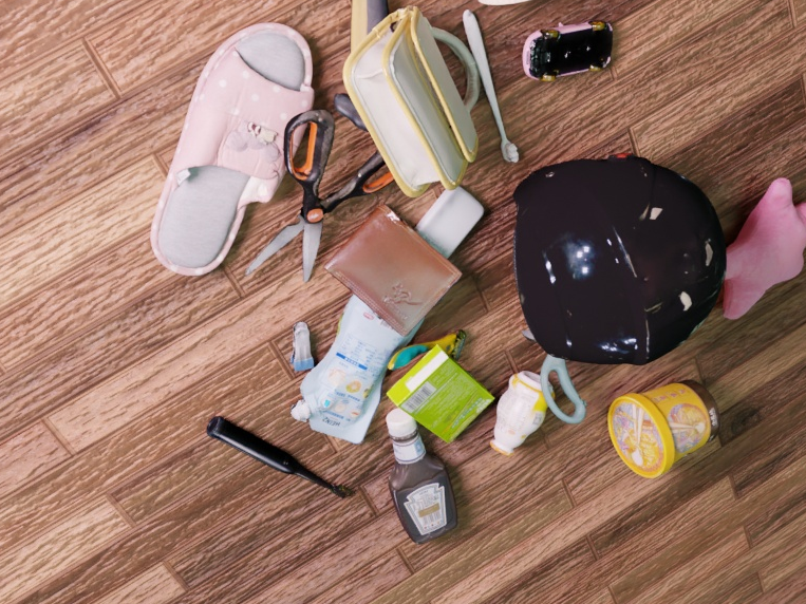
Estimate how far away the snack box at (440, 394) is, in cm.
118.7
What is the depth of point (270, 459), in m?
1.16
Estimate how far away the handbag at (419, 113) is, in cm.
97.9
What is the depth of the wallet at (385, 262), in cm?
108.3
